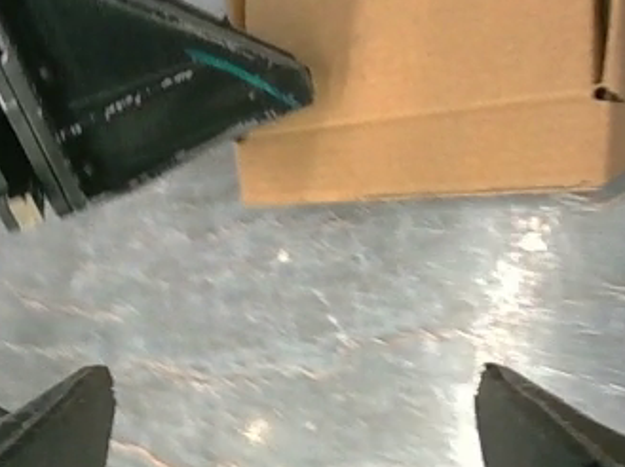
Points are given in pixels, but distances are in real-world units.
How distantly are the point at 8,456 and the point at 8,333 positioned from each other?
327 mm

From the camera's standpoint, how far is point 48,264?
37.8 centimetres

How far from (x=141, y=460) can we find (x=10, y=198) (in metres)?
0.179

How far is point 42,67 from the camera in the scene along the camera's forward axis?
20.0 cm

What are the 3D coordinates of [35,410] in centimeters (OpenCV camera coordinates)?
(-4.4, 2.8, 11.6)

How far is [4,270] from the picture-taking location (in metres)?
0.400

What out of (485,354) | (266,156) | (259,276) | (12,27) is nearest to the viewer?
(12,27)

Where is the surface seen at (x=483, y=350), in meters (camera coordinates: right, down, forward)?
(0.056, 0.039, 0.244)

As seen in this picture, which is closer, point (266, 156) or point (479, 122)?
point (479, 122)

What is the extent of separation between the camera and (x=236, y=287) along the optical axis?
0.305 meters

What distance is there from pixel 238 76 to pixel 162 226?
12.4cm

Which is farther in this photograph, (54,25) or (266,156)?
(266,156)

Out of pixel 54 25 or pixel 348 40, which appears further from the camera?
pixel 348 40

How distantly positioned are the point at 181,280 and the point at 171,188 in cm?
4.0

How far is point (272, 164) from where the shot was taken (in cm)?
26.2

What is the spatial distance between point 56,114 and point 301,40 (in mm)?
90

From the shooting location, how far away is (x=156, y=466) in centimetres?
33.0

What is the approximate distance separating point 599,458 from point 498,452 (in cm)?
3.8

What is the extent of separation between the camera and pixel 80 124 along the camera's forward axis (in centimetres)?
21.0

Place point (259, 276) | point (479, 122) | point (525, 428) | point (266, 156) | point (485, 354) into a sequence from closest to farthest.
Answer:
point (525, 428), point (479, 122), point (485, 354), point (266, 156), point (259, 276)

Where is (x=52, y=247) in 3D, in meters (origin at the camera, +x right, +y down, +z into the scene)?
(-0.132, 0.007, 0.376)

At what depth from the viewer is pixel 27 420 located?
11.1 cm

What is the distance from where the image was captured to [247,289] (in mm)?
302
